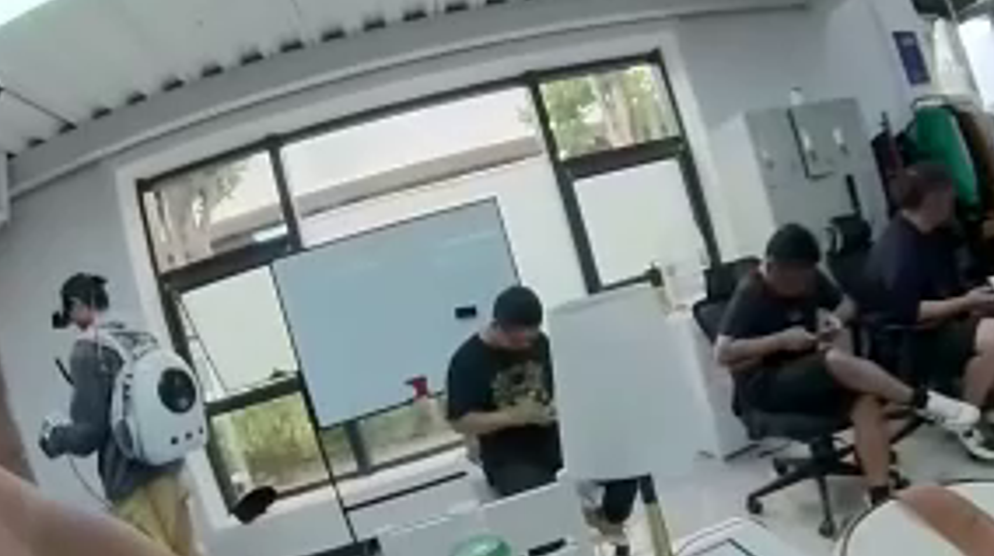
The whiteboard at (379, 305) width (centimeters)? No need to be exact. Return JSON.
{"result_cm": 116}
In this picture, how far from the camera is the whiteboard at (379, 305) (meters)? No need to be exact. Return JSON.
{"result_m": 2.63}
